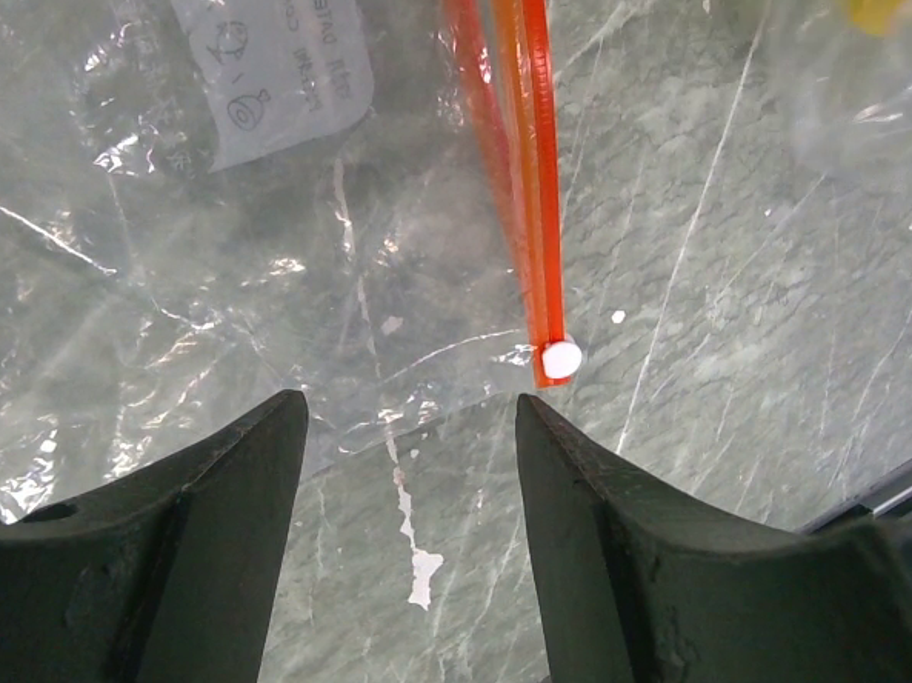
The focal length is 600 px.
Q: Taking the camera as the origin, where is the white label? Express it as x, y, z in inches along x right, y down, z forward.
A: -1.9, -3.5, 6.8
Q: Could you estimate how far the red-orange zip strip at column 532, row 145 is from the gripper's fingertips in each direction? Please give signed x, y, z in inches, where the axes are x right, y down, z forward.
A: 1.2, -3.1, 1.6
